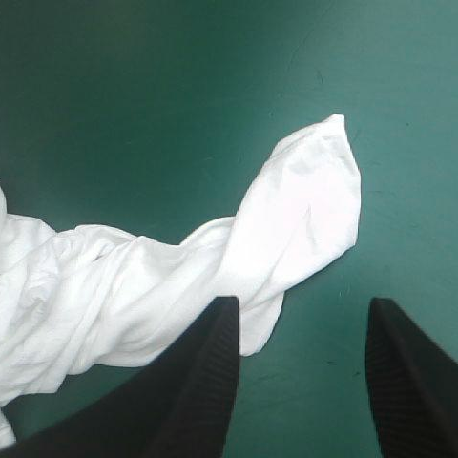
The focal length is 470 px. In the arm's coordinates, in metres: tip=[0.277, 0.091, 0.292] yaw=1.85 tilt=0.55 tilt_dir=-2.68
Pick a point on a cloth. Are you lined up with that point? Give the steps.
Cloth: at (87, 296)
Where the gripper would land: (329, 306)
Offset right in the picture ≈ -0.161 m
Offset up in the picture ≈ 0.004 m
Picture right, in the arm's axes = (cos(yaw), sin(yaw)) = (cos(1.85), sin(1.85)) = (-0.276, 0.961)
Picture up, in the arm's axes = (-sin(yaw), cos(yaw)) = (-0.961, -0.276)
Move = offset right × picture right + offset up × picture up = -0.161 × (-0.276, 0.961) + 0.004 × (-0.961, -0.276) = (0.041, -0.156) m
New position = tip + move = (0.277, 0.091) + (0.041, -0.156) = (0.318, -0.065) m
Distance to move = √(0.041² + (-0.156)²) = 0.161 m
Lined up (within 0.02 m)? 0.161 ≥ 0.02, so no
